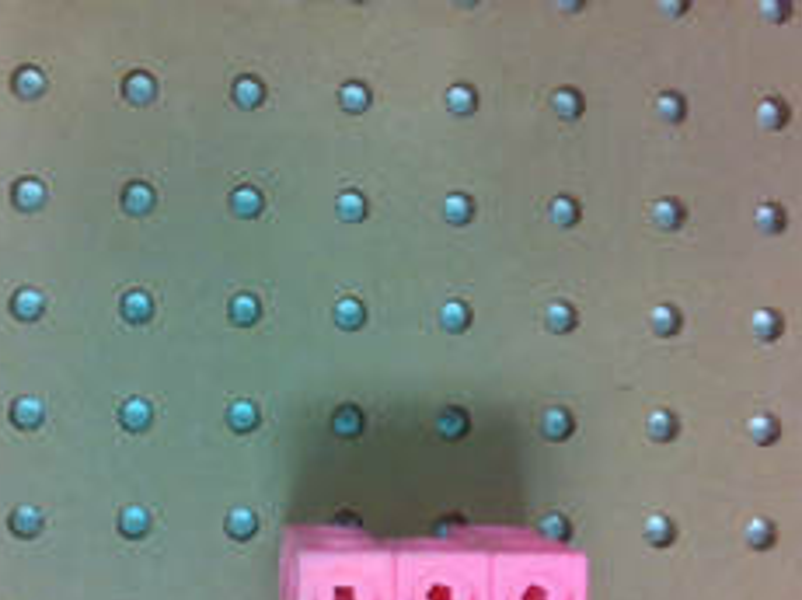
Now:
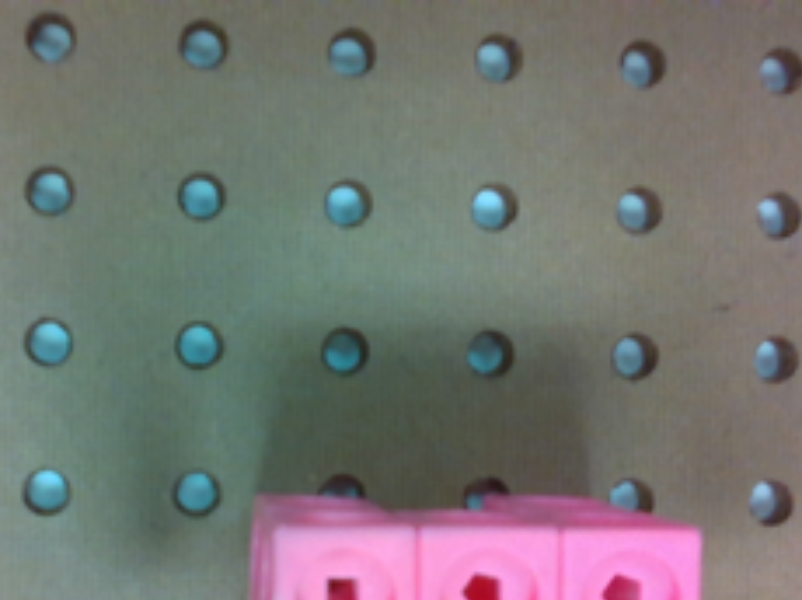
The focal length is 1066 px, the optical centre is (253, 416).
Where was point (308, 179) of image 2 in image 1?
[321, 296]
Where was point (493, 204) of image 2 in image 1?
[455, 312]
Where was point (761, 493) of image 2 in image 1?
[655, 523]
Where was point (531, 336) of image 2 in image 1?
[483, 409]
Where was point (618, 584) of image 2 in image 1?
[532, 590]
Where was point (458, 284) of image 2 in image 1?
[430, 371]
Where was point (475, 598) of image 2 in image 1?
[435, 599]
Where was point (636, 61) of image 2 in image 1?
[561, 206]
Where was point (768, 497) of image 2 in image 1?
[660, 526]
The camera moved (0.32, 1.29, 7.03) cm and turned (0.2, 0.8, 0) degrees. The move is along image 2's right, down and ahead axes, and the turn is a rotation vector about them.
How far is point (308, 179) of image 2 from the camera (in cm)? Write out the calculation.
Same point in image 1: (321, 296)
Lens distortion: small
Corrected for the turn = (321, 296) rotated by (-0.2, -0.8, 0) degrees = (306, 300)
Shift in y = 300 - 179 = 121 px
Pixels from centre = 300 - 416 = -116 px
Depth = (focal length * move down - pixels from centre * move ahead) / shift = (1066 * 1.29 - (-116) * 7.03) / 121 = (1375.14 - (-815.48)) / 121 = 2190.62 / 121 = 18.1 cm
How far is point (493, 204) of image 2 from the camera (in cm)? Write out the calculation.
Same point in image 1: (455, 312)
Lens distortion: small
Corrected for the turn = (455, 312) rotated by (-0.2, -0.8, 0) degrees = (440, 316)
Shift in y = 316 - 204 = 112 px
Pixels from centre = 316 - 416 = -100 px
Depth = (focal length * move down - pixels from centre * move ahead) / shift = (1066 * 1.29 - (-100) * 7.03) / 112 = (1375.14 - (-703)) / 112 = 2078.14 / 112 = 18.6 cm
